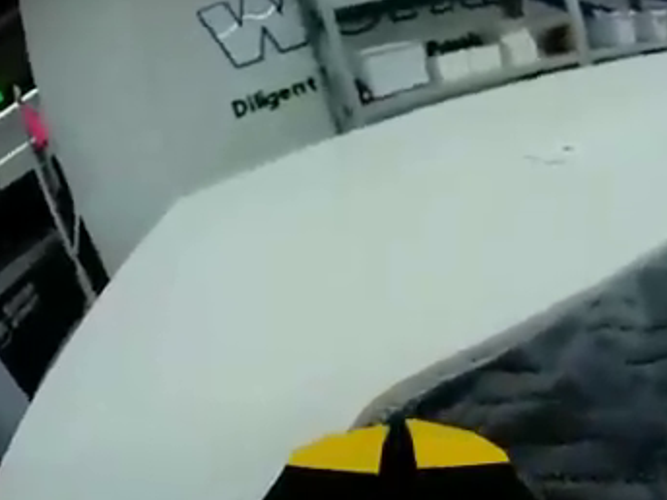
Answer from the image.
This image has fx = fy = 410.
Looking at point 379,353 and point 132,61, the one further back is point 132,61.
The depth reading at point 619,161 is 265 mm.
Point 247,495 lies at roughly 131 mm from the camera.
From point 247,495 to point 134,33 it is 2633 mm.
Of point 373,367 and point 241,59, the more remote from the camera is point 241,59.
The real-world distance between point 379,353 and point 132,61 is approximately 2553 mm.
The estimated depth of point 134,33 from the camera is 2031 mm.
